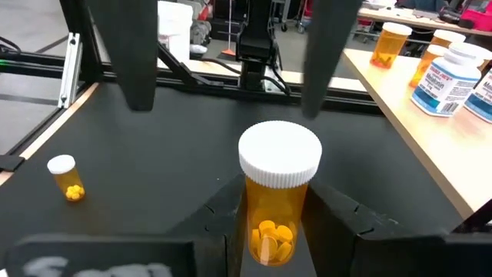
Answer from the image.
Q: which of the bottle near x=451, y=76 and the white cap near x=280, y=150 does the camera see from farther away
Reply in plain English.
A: Of the bottle near x=451, y=76 and the white cap near x=280, y=150, the one sitting further away is the bottle.
